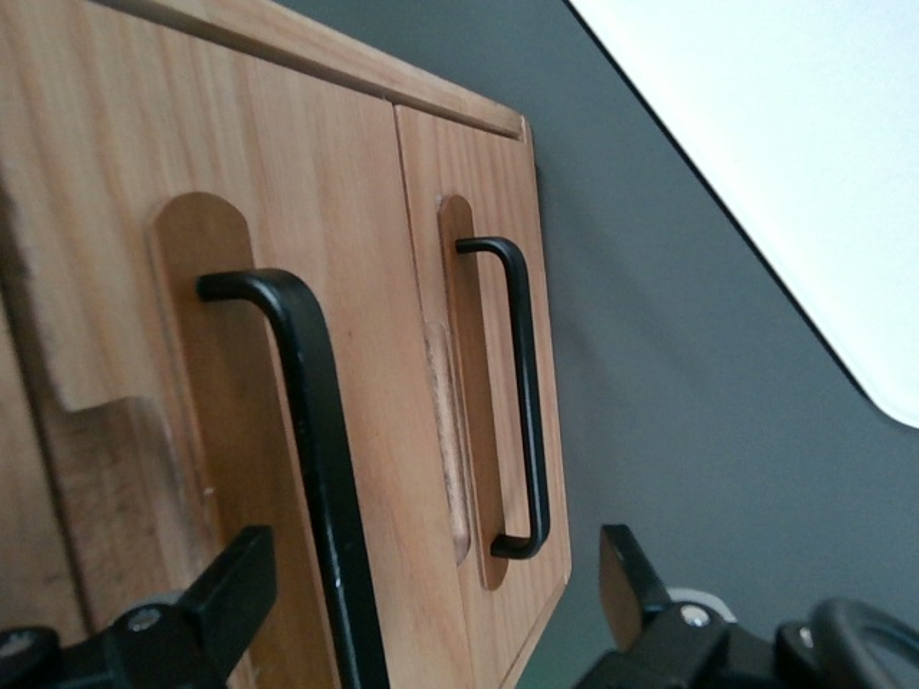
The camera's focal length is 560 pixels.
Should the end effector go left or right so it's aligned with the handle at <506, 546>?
Right.

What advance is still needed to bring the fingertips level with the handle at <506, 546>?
5.3 inches.

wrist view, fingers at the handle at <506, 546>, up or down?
Down.

